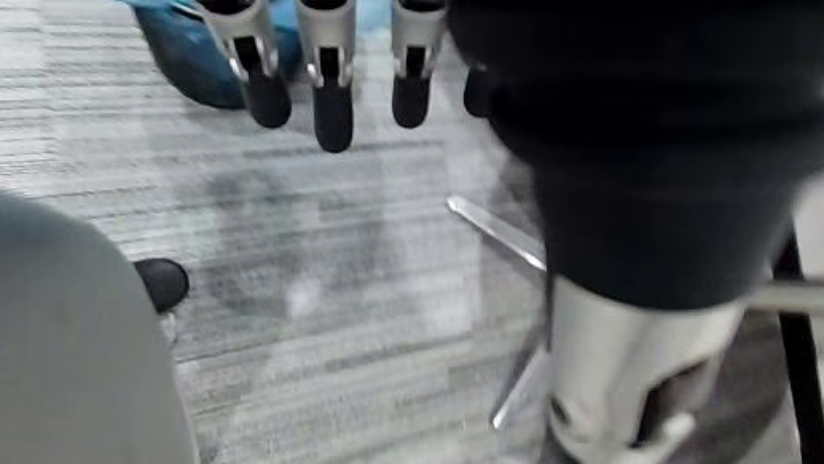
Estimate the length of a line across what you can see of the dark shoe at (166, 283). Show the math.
Real size ~ 5.6 cm
Opposite edges: (154, 258), (177, 304)
Size in the image = sqrt((177 - 154)**2 + (304 - 258)**2) = 51 px
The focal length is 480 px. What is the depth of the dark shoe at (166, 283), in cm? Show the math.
Depth = focal length * real size / size in the image = 480 * 5.6 / 51 = 52.7 cm
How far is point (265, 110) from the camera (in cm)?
17.1
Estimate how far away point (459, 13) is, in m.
0.052
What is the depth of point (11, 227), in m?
0.122
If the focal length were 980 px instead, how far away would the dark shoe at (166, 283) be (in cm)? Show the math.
Depth = focal length * real size / size in the image = 980 * 5.6 / 51 = 107.6 cm
